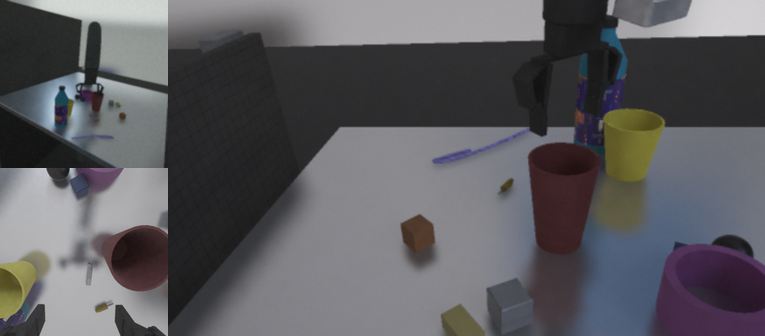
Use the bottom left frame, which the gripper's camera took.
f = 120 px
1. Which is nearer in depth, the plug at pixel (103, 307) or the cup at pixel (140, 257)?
That would be the cup.
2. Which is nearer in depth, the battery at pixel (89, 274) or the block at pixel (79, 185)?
That would be the block.
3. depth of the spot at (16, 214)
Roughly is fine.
About 23 centimeters from the camera.
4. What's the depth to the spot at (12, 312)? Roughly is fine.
It's 17 centimeters away.
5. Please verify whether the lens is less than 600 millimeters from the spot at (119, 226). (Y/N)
Y.
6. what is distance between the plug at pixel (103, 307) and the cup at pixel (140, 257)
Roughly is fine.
~13 centimeters
